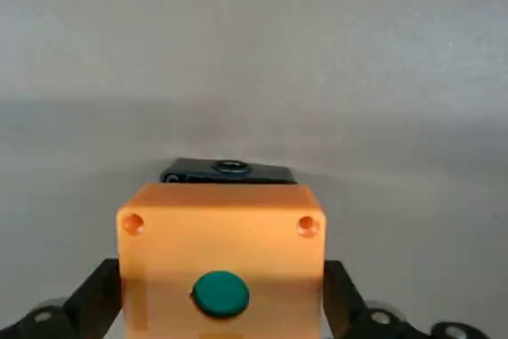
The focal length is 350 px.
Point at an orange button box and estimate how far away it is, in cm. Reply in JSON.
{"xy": [220, 220], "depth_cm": 12.6}
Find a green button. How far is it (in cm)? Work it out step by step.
Pixel: (222, 294)
Opposite edges: (191, 295), (248, 295)
Apparent span = 248 - 191 = 57 px
Real span ≈ 2.2 cm
Depth = focal length · real span / apparent span = 350 · 2.2 / 57 = 13.5 cm
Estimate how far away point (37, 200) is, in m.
0.207
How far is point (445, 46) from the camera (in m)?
0.188
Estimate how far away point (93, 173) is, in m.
0.204
